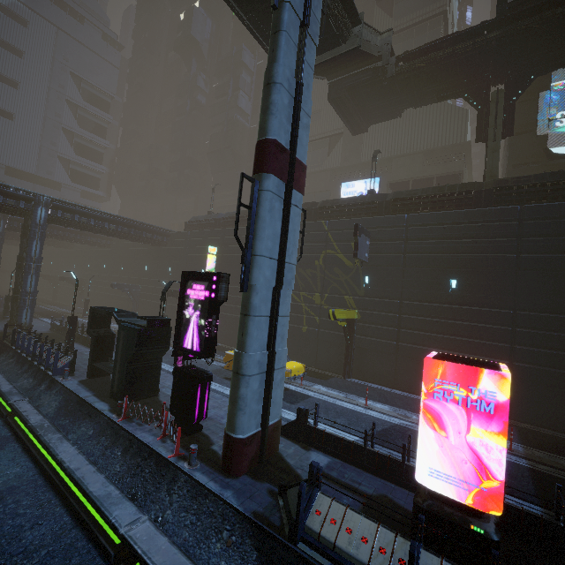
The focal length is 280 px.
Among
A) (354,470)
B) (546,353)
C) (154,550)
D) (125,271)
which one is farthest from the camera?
(125,271)

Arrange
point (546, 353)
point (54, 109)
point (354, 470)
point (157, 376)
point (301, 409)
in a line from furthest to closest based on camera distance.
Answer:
1. point (54, 109)
2. point (546, 353)
3. point (157, 376)
4. point (301, 409)
5. point (354, 470)

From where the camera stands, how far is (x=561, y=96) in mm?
23375

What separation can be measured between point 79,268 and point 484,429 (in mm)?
60050

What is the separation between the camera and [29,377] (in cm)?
1591

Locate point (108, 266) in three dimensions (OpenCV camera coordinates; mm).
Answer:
(-27542, -2580, 44625)

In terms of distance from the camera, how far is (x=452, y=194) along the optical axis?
1859 cm

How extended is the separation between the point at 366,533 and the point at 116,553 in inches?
228

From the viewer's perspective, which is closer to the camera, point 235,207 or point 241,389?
point 241,389

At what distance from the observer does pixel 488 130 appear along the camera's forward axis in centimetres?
1983

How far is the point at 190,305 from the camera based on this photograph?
11227mm

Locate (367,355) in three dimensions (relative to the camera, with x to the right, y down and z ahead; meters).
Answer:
(6.11, 5.22, 20.25)

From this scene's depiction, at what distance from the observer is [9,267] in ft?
254

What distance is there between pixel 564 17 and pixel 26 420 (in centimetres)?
3404

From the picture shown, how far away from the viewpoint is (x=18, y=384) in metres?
15.5

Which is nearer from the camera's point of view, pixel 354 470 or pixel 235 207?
pixel 354 470

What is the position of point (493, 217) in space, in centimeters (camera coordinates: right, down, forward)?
(1245, -382, 1664)

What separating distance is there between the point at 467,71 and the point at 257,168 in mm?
22137

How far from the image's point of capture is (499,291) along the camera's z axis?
643 inches

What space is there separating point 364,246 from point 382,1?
42.2 m

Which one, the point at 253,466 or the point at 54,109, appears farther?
the point at 54,109

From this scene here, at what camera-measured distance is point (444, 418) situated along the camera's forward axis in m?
14.6

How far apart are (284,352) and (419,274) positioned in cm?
1313
